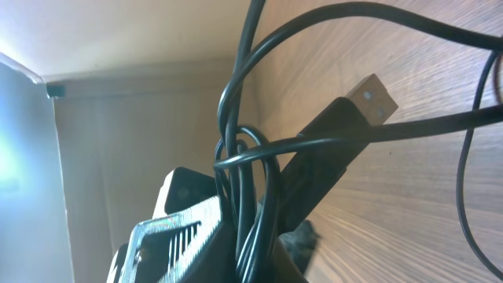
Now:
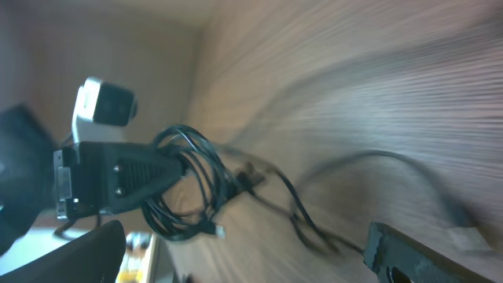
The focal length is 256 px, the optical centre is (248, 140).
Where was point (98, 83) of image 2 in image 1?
moved
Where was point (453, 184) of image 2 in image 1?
out of view
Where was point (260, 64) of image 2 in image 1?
[331, 63]
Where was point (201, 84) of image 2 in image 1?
[270, 105]
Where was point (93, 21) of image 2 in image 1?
[162, 85]
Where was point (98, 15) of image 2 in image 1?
[164, 78]
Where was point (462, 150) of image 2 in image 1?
out of view
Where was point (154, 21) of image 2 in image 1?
[209, 64]
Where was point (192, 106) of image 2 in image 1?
[267, 129]
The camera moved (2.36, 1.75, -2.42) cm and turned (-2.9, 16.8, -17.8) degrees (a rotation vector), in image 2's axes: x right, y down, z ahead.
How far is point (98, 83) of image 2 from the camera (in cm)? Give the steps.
In image 1: it moved, so can't triangulate
Depth ≈ 23.4 cm
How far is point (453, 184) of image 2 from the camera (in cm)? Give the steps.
In image 1: out of view, so can't triangulate
Depth ≈ 15.0 cm
